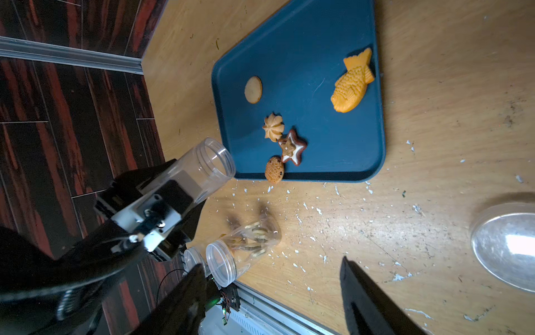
Operator: Up or down in the image to point at the blue tray @ (x=294, y=51)? Return JSON.
Robot: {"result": "up"}
Operator: How far should I advance the hand so its fingertips are level with the blue tray @ (x=294, y=51), in cm? Return JSON.
Robot: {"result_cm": 24}
